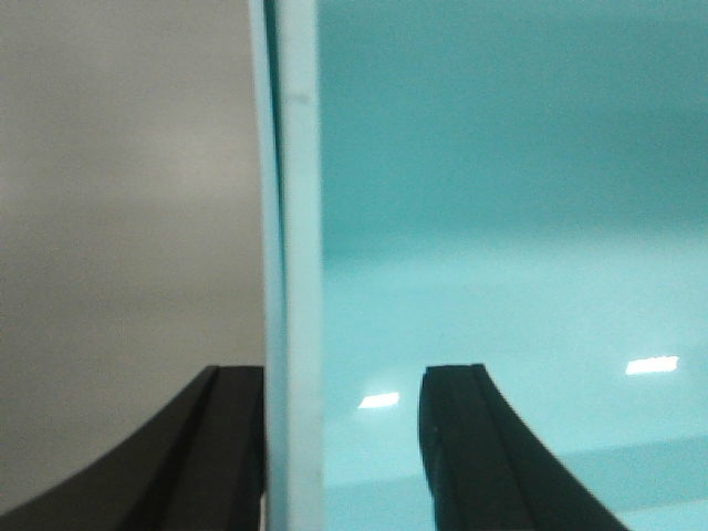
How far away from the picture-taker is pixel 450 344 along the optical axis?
228 mm

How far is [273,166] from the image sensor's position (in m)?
0.100

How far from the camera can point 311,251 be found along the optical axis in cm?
9.3

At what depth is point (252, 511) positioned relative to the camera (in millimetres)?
86

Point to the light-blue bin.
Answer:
(498, 221)

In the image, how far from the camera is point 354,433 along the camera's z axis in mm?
248

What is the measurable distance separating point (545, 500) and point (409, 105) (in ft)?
0.583

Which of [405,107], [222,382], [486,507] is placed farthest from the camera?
[405,107]

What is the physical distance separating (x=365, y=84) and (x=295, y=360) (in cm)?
15.8

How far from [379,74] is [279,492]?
0.170 m

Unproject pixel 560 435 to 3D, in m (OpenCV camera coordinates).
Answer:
(0.086, 0.077, 0.218)

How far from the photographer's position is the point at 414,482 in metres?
0.240

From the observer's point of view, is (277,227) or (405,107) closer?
(277,227)

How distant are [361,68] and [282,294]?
0.482 ft

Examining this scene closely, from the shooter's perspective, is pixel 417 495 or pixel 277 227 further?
pixel 417 495

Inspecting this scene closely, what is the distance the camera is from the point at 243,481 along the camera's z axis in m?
0.080

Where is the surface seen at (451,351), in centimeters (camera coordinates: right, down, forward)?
(4.6, 4.6, 22.8)

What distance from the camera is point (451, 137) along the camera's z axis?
0.224 metres
